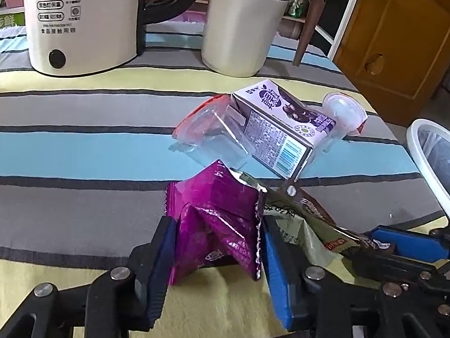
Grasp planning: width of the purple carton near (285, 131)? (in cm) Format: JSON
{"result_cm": 6.7}
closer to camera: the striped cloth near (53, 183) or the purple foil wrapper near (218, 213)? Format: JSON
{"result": "purple foil wrapper"}
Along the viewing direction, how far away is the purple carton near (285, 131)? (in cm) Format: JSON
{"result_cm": 16.6}
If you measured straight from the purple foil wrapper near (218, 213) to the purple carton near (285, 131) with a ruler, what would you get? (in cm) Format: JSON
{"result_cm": 8.3}
